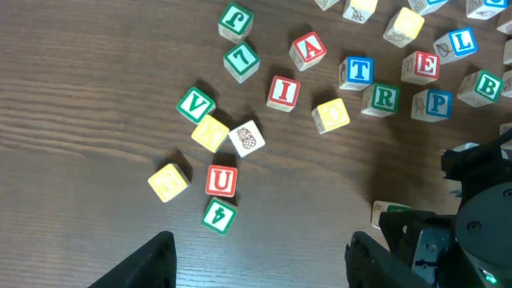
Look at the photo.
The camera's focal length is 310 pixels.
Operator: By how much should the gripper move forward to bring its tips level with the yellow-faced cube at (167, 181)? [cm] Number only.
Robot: 20.1
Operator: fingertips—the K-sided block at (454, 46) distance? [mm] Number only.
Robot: 381
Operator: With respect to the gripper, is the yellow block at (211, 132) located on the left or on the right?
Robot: left
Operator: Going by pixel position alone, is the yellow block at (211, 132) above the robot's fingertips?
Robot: yes
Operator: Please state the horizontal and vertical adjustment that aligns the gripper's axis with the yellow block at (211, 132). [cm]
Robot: left 5.1 / down 6.8
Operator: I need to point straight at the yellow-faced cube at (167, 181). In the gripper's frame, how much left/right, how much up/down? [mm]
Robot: left 94 / down 110
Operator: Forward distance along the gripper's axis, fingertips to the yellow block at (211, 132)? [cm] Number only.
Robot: 23.1
